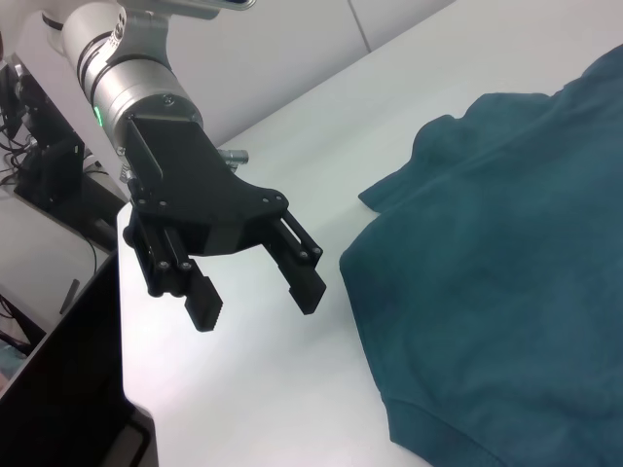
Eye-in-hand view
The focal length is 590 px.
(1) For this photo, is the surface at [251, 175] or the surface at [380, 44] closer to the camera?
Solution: surface at [251, 175]
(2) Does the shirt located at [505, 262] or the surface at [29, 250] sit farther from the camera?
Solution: surface at [29, 250]
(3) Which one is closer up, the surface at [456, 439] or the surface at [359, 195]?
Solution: surface at [456, 439]
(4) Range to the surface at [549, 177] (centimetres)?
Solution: 43.0
